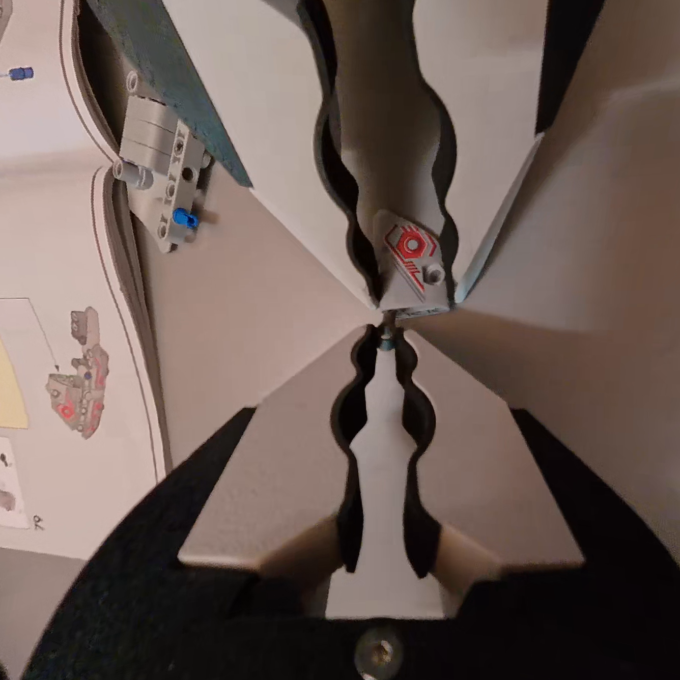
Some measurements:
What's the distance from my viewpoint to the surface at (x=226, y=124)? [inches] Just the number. 3.9
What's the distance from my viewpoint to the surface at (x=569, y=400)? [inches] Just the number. 5.7
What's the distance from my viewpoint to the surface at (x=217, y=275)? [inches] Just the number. 7.3
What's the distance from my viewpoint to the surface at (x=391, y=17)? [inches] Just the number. 5.9
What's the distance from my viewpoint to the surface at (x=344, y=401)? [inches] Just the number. 3.9
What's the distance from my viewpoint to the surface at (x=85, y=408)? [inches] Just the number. 8.4
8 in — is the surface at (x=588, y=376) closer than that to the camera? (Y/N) Y
